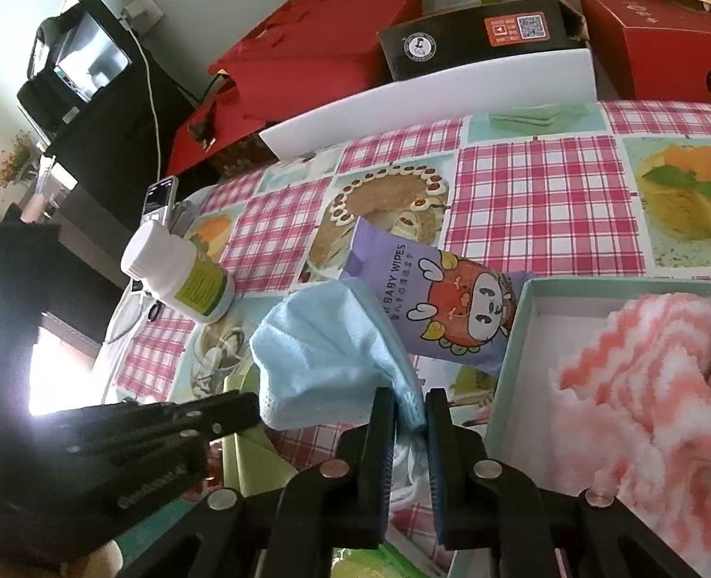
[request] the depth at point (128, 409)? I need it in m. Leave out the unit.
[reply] 0.161
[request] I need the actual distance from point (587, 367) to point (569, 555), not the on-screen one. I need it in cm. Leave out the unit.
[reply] 10.0
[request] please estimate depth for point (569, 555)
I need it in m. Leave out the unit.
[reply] 0.053
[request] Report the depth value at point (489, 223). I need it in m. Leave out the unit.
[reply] 0.218
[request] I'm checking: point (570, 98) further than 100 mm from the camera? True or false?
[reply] true
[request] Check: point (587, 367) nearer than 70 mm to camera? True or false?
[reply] false
